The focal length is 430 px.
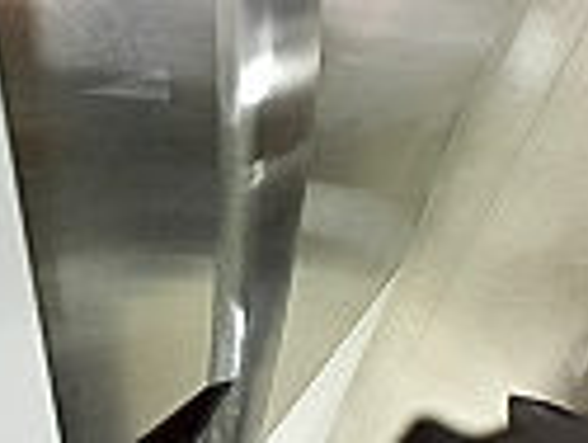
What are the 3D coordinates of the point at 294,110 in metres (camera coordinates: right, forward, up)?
(0.000, 0.155, 0.040)

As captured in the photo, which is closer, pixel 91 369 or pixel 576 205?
pixel 91 369

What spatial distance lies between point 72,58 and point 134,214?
0.06m

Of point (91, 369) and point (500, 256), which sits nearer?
point (91, 369)

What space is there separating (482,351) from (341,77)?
0.91 metres

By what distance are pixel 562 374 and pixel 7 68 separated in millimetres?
1043

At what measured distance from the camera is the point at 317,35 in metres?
0.15

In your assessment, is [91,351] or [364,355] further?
[364,355]

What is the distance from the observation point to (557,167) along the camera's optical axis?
2.430 ft

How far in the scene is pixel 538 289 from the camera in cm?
82.9

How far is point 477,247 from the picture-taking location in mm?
869

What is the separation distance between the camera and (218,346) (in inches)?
8.17

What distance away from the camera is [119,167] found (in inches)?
5.62

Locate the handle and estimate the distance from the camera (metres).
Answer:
[256, 223], 0.174 metres

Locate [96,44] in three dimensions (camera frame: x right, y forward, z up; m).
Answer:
(-0.053, 0.116, 0.048)

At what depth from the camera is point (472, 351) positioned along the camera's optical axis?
962 millimetres

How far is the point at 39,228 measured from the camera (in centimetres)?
13.1

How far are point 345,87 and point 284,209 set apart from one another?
9.3cm
